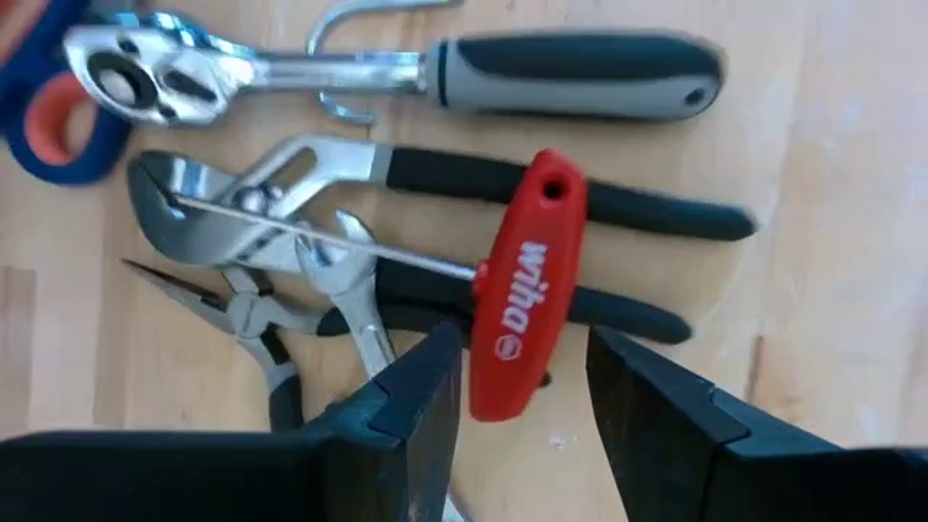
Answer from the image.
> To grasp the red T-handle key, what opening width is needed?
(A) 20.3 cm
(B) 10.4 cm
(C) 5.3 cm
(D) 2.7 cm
D
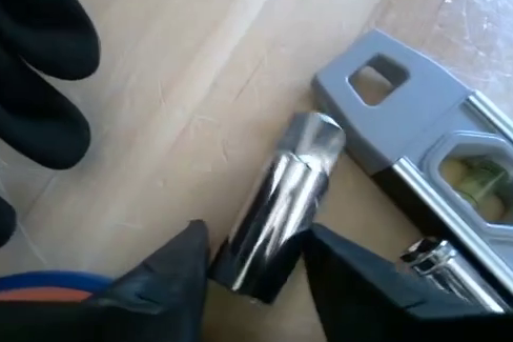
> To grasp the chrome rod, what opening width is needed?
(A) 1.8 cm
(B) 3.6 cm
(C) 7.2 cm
A
